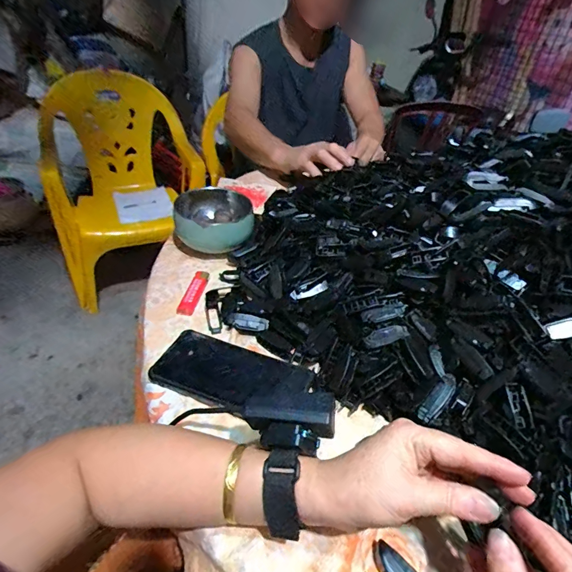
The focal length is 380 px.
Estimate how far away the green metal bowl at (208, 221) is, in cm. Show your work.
Edge pixels: (173, 221), (254, 221)
True size across the view: about 12.5 cm
Size in pixels = 254 - 173 = 81 px
Depth = focal length * true size / size in pixels = 380 * 12.5 / 81 = 58.6 cm
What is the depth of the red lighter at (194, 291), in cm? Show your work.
Edge pixels: (204, 271), (182, 315)
True size across the view: about 6.6 cm
Size in pixels = sqrt((204 - 182)^2 + (315 - 271)^2) = 49 px
Depth = focal length * true size / size in pixels = 380 * 6.6 / 49 = 51.2 cm
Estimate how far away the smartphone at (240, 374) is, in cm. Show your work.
Edge pixels: (172, 343), (308, 390)
True size across the view: about 15.4 cm
Size in pixels = sqrt((308 - 172)^2 + (390 - 343)^2) = 144 px
Depth = focal length * true size / size in pixels = 380 * 15.4 / 144 = 40.6 cm
